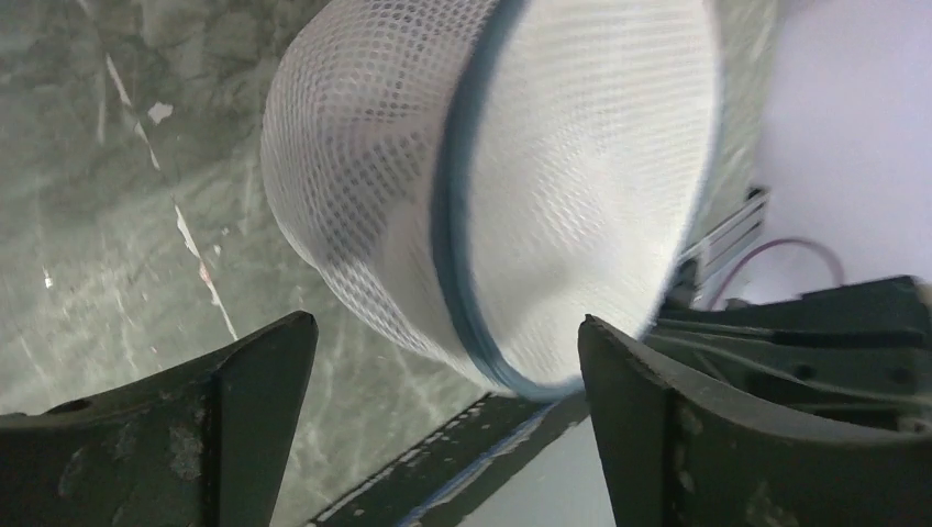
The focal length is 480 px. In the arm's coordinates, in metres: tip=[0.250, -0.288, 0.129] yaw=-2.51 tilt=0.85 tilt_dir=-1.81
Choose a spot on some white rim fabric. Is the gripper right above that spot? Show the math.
White rim fabric: pixel (487, 145)
Going straight down, the gripper lands at: (445, 322)
Offset right in the picture ≈ 0.004 m
Offset up in the picture ≈ 0.056 m
Picture right, in the arm's axes = (cos(yaw), sin(yaw)) = (cos(-2.51), sin(-2.51)) = (-0.807, -0.590)
Picture up, in the arm's axes = (-sin(yaw), cos(yaw)) = (0.590, -0.807)
Move = offset right × picture right + offset up × picture up = 0.004 × (-0.807, -0.590) + 0.056 × (0.590, -0.807) = (0.030, -0.048) m
Goal = tip + move = (0.250, -0.288) + (0.030, -0.048) = (0.280, -0.336) m
Length of the move = √(0.030² + (-0.048)²) = 0.057 m
Lined up (within 0.02 m)? 0.057 ≥ 0.02, so no
